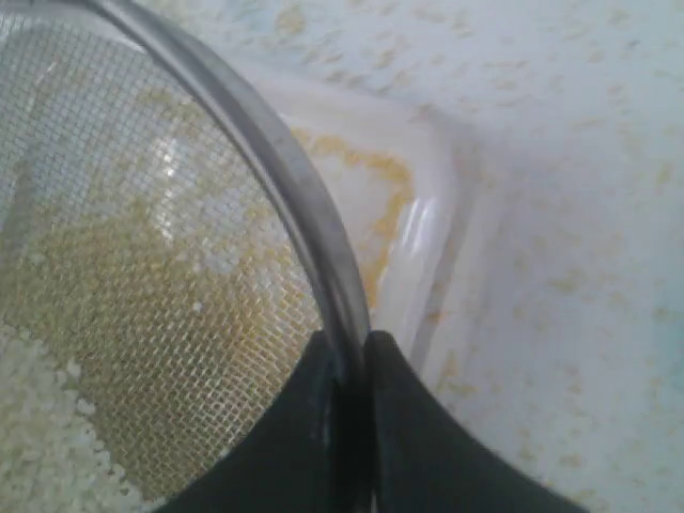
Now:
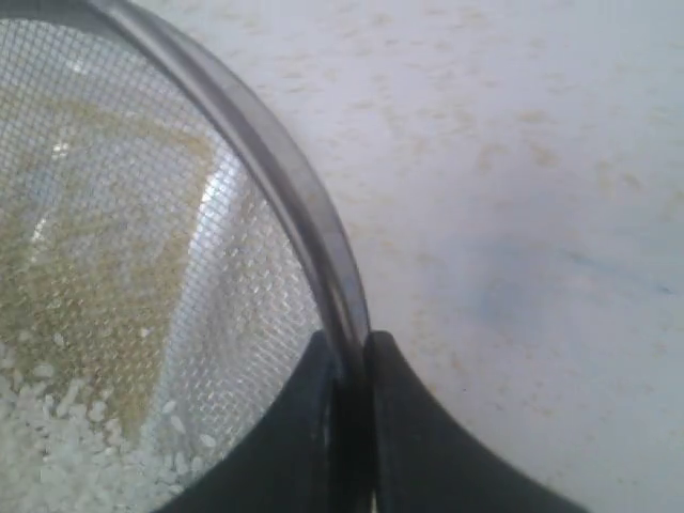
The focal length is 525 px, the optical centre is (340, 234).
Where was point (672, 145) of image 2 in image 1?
out of view
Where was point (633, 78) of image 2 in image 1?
out of view
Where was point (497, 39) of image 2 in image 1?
out of view
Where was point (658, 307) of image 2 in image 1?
out of view
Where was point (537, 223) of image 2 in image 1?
out of view
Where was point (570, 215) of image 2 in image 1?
out of view
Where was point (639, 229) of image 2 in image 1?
out of view
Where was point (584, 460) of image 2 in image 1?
out of view
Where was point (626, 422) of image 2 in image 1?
out of view
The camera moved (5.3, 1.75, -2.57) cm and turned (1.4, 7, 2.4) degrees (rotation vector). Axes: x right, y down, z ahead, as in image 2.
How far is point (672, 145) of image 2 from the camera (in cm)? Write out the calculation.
In image 1: out of view, so can't triangulate
Estimated depth ≈ 21.0 cm
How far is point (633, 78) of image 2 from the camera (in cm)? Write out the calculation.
In image 1: out of view, so can't triangulate
Estimated depth ≈ 20.8 cm
